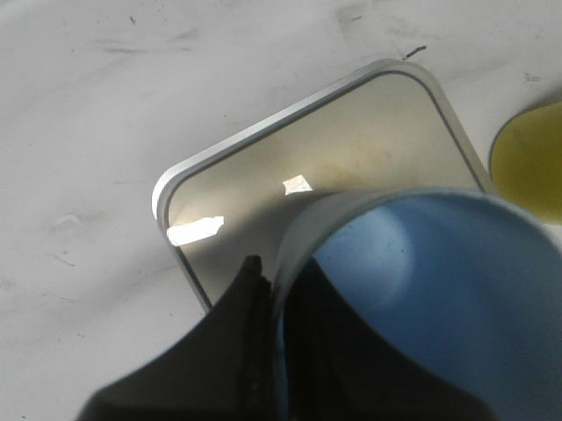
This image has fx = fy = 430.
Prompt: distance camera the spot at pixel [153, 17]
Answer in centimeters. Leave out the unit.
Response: 22.6

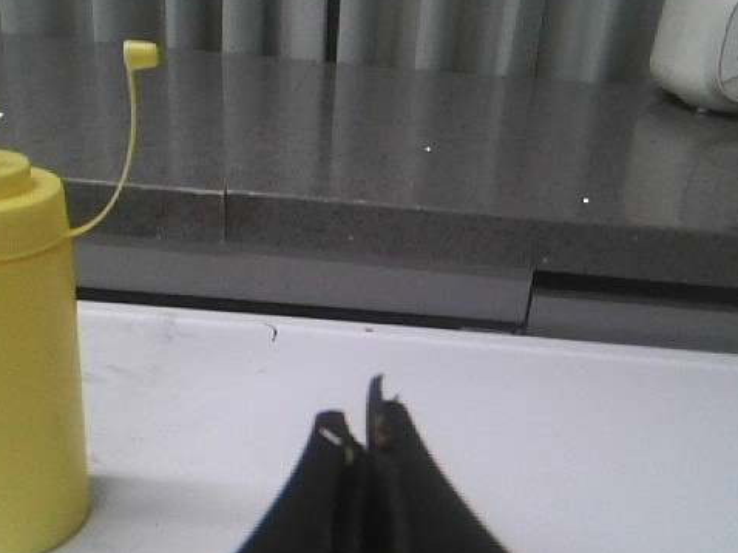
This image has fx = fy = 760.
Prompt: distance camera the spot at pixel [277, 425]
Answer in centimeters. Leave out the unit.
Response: 45.1

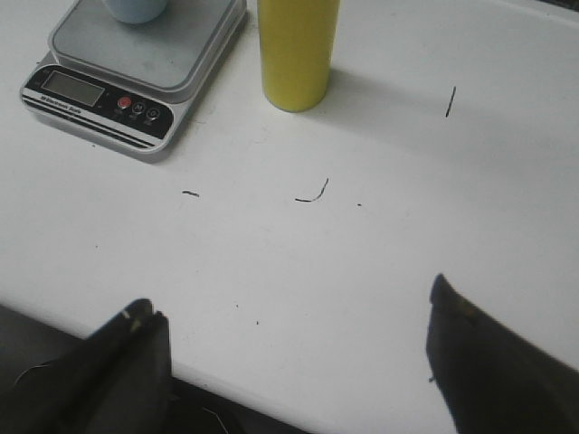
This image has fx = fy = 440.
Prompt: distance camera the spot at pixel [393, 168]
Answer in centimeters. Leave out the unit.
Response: 40.7

